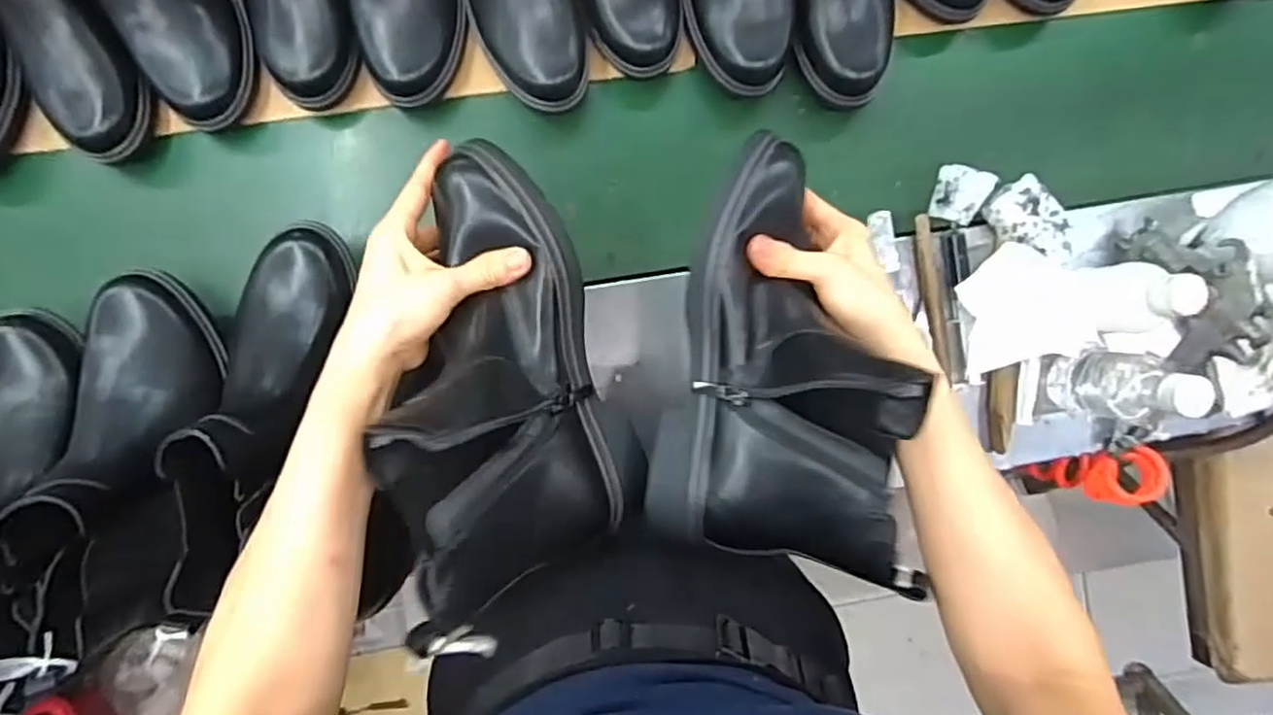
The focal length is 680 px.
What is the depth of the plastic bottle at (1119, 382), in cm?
56.4
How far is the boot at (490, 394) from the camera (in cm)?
40.1
